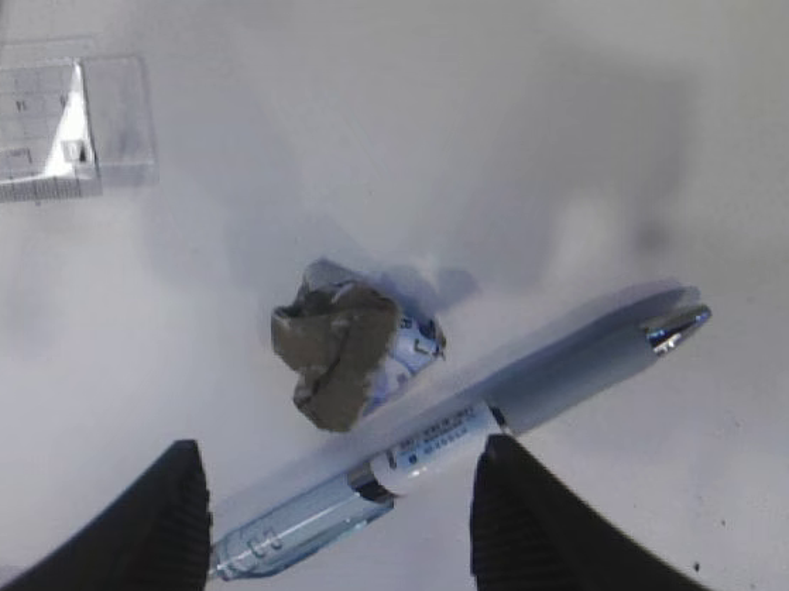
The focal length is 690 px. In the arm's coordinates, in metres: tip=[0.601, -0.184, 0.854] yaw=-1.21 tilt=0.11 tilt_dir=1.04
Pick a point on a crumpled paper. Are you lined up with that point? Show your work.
Crumpled paper: at (343, 351)
Going straight down, the gripper lands at: (344, 374)
Offset right in the image ≈ 0.000 m
Offset up in the image ≈ 0.005 m
Image right, in the arm's axes = (cos(yaw), sin(yaw)) = (cos(-1.21), sin(-1.21)) = (0.353, -0.936)
Image up, in the arm's axes = (-sin(yaw), cos(yaw)) = (0.936, 0.353)
Move = offset right × image right + offset up × image up = 0.000 × (0.353, -0.936) + 0.005 × (0.936, 0.353) = (0.005, 0.002) m
New position = tip + move = (0.601, -0.184) + (0.005, 0.002) = (0.606, -0.182) m
Distance to move = √(0.005² + 0.002²) = 0.005 m
Lined up (within 0.02 m)? 0.005 < 0.02, so yes
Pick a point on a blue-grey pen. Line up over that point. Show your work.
Blue-grey pen: at (455, 433)
Going straight down, the gripper lands at: (344, 374)
Offset right in the image ≈ 0.027 m
Offset up in the image ≈ -0.021 m
Image right, in the arm's axes = (cos(yaw), sin(yaw)) = (cos(-1.21), sin(-1.21)) = (0.353, -0.936)
Image up, in the arm's axes = (-sin(yaw), cos(yaw)) = (0.936, 0.353)
Move = offset right × image right + offset up × image up = 0.027 × (0.353, -0.936) + (-0.021) × (0.936, 0.353) = (-0.010, -0.033) m
New position = tip + move = (0.601, -0.184) + (-0.010, -0.033) = (0.591, -0.217) m
Distance to move = √((-0.010)² + (-0.033)²) = 0.034 m
Lined up before moving (within 0.02 m)? 0.034 ≥ 0.02, so no
